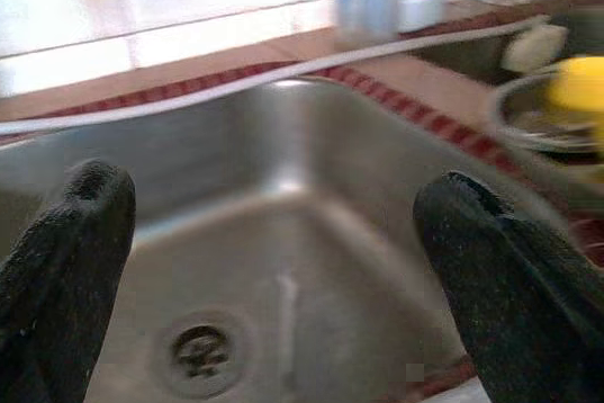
Planning a pinch grasp on the drain: how wide is it? 7.1cm
